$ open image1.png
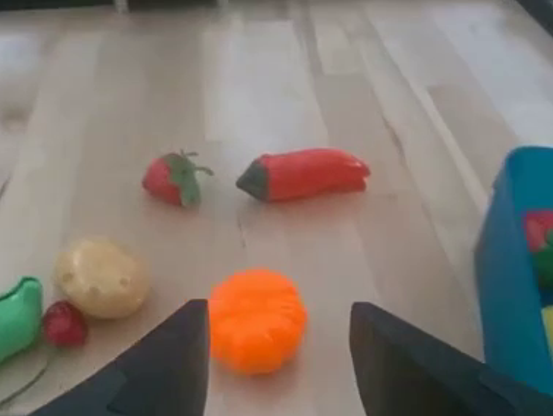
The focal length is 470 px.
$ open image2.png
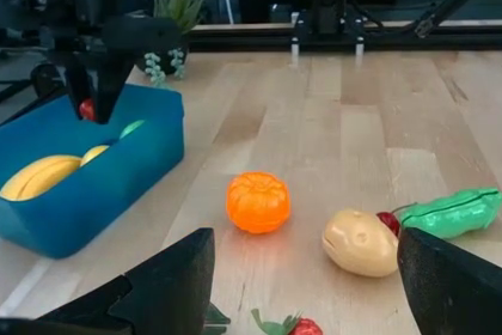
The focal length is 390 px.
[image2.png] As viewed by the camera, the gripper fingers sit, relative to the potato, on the left.
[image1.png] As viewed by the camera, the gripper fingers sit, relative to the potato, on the right.
